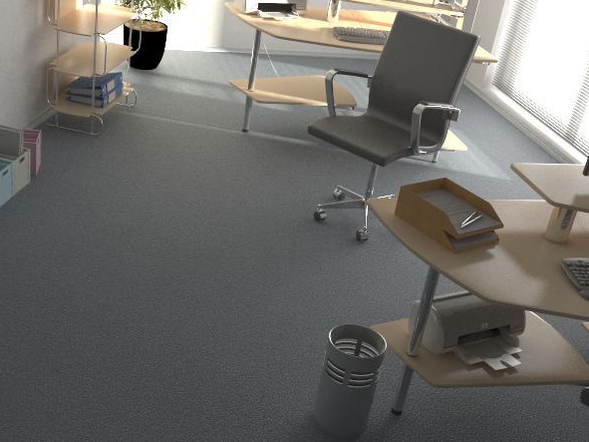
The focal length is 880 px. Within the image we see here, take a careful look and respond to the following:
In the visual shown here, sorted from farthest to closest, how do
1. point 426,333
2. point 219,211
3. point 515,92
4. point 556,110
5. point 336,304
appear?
point 515,92 → point 556,110 → point 219,211 → point 336,304 → point 426,333

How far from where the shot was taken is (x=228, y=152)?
5.46 metres

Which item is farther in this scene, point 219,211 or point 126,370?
point 219,211

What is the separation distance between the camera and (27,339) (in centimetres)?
347

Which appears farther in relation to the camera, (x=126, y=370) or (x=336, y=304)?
(x=336, y=304)

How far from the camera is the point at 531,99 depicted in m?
6.63

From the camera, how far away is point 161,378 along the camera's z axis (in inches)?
133

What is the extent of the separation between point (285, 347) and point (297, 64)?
397 centimetres

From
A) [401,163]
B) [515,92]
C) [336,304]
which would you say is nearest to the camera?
[336,304]

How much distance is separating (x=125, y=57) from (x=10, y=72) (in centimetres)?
86

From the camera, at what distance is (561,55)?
627cm

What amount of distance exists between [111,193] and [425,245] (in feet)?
7.14

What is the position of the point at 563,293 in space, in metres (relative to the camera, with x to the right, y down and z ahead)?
(0.87, 0.24, 2.96)

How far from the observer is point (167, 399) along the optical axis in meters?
3.29

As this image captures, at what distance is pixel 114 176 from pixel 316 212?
1.16 meters

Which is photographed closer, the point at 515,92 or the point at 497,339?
the point at 497,339

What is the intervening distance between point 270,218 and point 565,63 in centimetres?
267

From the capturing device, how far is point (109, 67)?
5376mm

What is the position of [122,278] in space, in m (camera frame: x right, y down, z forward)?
(-0.79, 0.26, 3.98)

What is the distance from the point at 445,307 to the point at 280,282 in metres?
1.04

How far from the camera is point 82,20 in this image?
17.4 ft

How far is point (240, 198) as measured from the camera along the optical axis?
16.1 ft

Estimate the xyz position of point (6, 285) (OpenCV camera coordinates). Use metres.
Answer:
(-1.27, 0.28, 3.79)
